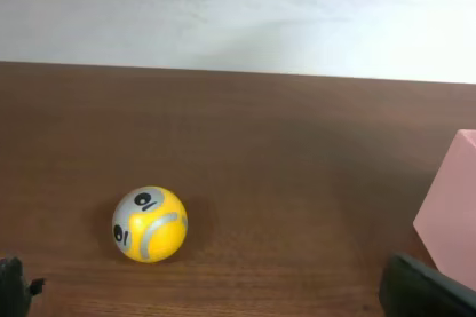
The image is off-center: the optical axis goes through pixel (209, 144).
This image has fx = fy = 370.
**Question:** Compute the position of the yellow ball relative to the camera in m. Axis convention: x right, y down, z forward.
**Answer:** (-0.043, 0.054, 0.274)

